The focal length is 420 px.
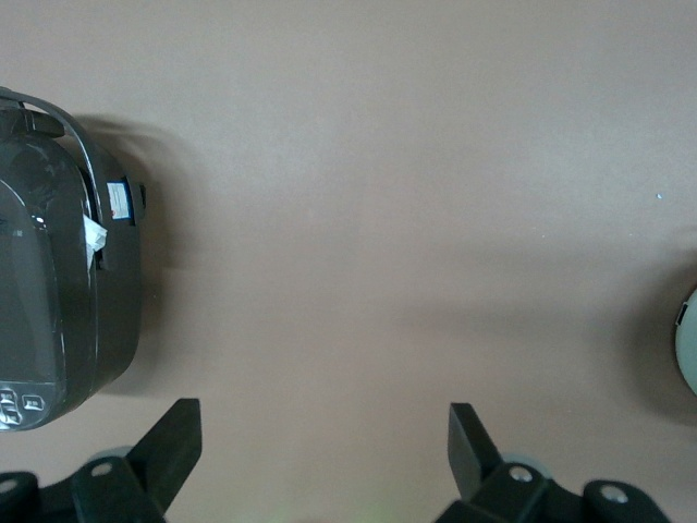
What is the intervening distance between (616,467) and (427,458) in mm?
286

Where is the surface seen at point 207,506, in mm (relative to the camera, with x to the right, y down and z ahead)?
(-237, 393, 686)

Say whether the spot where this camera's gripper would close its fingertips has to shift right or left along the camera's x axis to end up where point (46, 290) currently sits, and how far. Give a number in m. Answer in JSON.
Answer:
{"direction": "left", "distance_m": 0.315}

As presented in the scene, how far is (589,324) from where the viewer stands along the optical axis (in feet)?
1.977

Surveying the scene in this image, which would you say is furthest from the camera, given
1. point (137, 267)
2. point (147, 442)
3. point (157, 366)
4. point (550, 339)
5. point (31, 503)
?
point (157, 366)

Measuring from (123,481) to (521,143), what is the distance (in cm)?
58.7

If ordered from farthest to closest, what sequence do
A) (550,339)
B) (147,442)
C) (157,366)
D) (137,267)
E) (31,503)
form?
(157,366) > (550,339) > (137,267) > (147,442) > (31,503)

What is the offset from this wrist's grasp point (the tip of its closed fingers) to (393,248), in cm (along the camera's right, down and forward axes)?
(6.9, -8.7, 43.5)

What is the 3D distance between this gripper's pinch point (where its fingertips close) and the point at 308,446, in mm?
543

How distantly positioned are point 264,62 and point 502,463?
581mm

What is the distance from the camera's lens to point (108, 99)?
1.921 feet

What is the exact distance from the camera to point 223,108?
579mm

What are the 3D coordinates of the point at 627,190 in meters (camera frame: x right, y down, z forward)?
(0.375, -0.103, 0.569)

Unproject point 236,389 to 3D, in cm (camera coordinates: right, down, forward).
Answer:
(-17.7, 19.0, 64.9)

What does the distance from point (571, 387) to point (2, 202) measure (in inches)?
29.47

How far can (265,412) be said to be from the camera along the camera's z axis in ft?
2.140

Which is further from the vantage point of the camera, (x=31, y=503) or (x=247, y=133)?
(x=247, y=133)

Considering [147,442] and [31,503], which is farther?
[147,442]

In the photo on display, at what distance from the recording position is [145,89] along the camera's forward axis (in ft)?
1.905

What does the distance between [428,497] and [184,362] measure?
43.6cm

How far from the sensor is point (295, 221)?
1.970 feet

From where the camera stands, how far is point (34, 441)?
2.243 feet

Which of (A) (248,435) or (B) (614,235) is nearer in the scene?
(B) (614,235)

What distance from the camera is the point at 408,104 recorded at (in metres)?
0.566

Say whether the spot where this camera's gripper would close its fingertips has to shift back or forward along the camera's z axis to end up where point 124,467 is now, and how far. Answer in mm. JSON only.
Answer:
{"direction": "back", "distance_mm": 58}

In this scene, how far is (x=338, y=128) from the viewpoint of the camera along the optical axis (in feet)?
1.889

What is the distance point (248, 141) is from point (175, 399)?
16.18 inches
